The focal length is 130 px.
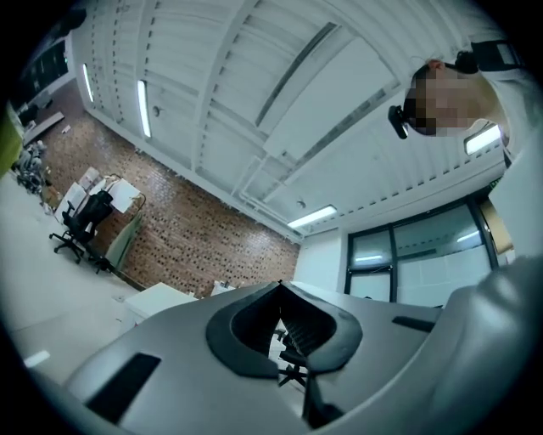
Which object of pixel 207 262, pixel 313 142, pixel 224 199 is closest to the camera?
pixel 313 142

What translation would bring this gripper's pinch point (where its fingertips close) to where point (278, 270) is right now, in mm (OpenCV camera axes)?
(40, 1250, 2927)

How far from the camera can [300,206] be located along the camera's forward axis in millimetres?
2300

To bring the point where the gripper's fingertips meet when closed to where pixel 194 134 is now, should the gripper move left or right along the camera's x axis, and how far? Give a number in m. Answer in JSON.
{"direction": "left", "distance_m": 1.417}

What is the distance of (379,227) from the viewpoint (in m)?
2.239

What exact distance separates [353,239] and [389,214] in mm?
982

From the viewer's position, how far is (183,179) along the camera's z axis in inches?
95.71

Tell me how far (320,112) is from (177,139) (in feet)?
9.343

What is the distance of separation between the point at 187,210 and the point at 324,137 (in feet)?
9.103

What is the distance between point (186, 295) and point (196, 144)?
241.5cm

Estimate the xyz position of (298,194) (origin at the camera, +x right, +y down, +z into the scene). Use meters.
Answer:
(0.443, -0.490, 2.605)

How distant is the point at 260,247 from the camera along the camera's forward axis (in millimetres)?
2968

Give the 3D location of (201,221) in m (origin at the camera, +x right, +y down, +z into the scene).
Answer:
(-1.549, 0.072, 2.426)

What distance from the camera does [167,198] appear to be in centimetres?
214.8

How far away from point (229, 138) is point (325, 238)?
2.911m

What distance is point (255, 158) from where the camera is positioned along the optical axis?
1.746 m

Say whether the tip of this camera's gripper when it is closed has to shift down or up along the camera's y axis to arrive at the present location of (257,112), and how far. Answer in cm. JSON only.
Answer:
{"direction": "up", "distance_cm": 148.8}

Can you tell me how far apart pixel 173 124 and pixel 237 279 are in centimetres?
343.4

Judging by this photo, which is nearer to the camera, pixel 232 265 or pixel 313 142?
pixel 313 142

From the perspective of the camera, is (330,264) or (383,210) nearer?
(383,210)

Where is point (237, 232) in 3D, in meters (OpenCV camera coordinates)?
(-0.883, 0.324, 2.782)

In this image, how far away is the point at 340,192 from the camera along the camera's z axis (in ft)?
7.316

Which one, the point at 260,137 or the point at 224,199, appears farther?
the point at 224,199

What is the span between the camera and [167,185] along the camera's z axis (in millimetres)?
2199

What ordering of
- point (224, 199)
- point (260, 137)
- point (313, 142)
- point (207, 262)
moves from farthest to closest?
1. point (224, 199)
2. point (207, 262)
3. point (260, 137)
4. point (313, 142)

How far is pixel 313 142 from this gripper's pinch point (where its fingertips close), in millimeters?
1621

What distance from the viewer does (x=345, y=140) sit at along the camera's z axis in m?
1.323
